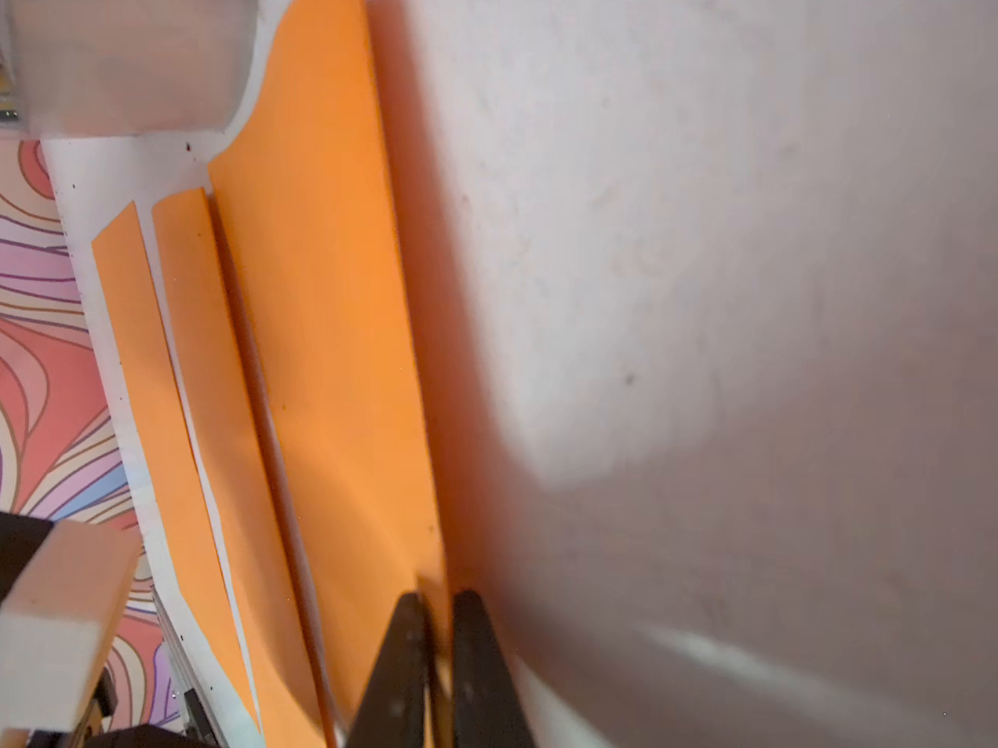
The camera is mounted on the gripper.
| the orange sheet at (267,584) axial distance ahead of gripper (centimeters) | 8.6 |
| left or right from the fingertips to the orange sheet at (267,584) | left |
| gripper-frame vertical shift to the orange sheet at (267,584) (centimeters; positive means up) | -10.0 |
